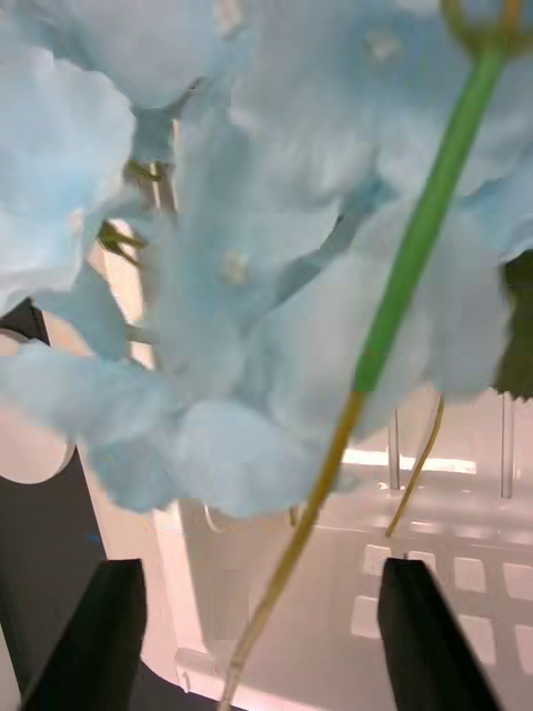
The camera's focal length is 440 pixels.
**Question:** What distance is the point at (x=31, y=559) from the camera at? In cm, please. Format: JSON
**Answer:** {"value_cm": 44.1}

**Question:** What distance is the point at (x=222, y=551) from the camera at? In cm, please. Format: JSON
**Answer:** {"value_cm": 23.0}

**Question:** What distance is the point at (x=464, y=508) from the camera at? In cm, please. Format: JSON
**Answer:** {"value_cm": 25.4}

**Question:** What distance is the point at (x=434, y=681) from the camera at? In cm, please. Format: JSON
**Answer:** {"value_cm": 8.2}

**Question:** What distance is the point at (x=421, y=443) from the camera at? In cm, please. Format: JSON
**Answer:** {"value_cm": 25.4}

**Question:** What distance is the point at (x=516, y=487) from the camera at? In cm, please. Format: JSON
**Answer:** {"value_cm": 24.1}

